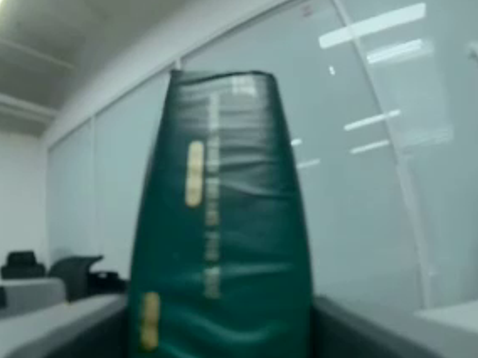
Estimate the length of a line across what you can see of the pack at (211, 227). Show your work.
True size ~ 6.5 cm
Edges: (137, 227), (305, 227)
Size in pixels = 305 - 137 = 168 px
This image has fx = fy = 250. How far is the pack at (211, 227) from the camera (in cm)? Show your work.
Depth = focal length * true size / size in pixels = 250 * 6.5 / 168 = 9.7 cm
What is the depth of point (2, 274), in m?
2.120
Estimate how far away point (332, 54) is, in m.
1.142
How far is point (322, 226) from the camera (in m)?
1.089
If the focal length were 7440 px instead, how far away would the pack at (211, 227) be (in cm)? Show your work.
Depth = focal length * true size / size in pixels = 7440 * 6.5 / 168 = 287.9 cm
